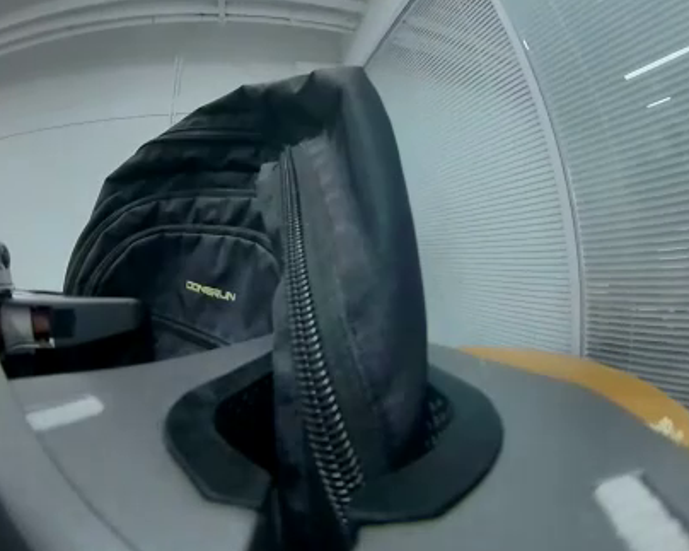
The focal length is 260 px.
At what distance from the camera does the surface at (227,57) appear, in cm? 133.2 cm
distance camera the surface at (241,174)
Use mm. 175 mm
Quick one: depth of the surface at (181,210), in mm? 176 mm
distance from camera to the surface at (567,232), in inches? 25.0 in
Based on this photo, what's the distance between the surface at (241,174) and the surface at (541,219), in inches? 35.0 in
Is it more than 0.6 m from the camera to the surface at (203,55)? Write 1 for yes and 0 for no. 1
